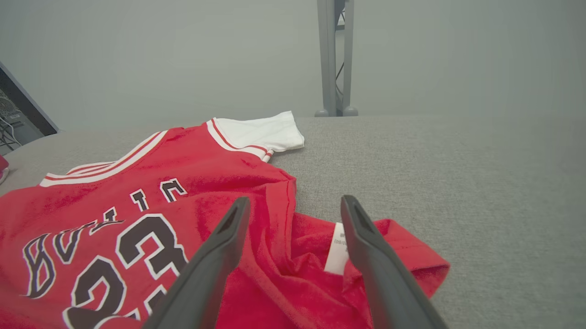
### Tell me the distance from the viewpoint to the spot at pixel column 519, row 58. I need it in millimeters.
441 millimeters.

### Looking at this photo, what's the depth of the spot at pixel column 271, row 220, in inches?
5.8 inches.

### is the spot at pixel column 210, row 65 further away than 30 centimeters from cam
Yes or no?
Yes.

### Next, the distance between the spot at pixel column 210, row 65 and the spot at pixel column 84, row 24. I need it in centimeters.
32.6 centimeters.

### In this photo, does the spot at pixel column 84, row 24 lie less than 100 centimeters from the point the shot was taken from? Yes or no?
Yes.

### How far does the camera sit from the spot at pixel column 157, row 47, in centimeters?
55.3 centimeters.

